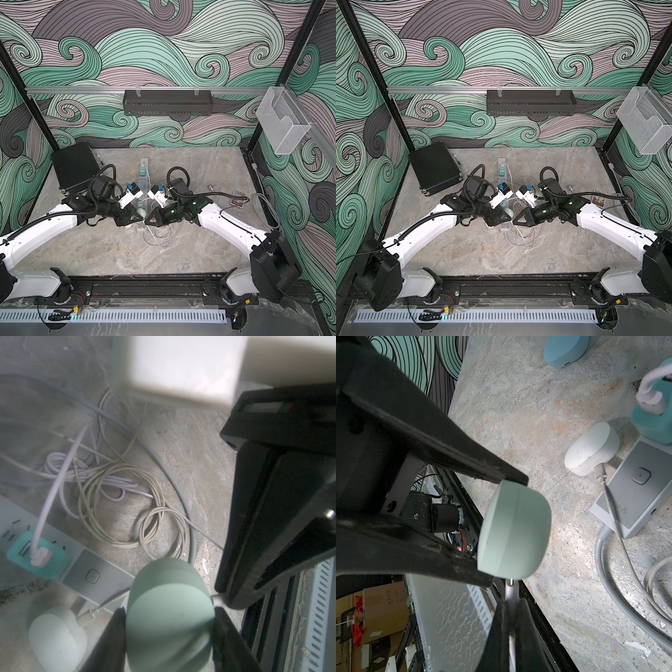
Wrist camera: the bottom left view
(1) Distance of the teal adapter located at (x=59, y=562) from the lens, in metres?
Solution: Roughly 0.164 metres.
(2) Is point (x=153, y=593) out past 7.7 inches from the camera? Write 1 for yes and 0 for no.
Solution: 0
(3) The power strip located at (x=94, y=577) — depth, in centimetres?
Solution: Close to 20.6 centimetres.
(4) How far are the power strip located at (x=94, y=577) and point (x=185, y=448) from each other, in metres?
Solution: 0.242 metres or so.
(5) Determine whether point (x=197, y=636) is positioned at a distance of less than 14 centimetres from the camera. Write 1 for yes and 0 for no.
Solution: 1
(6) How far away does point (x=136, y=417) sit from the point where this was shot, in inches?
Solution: Somewhere near 12.8 inches.
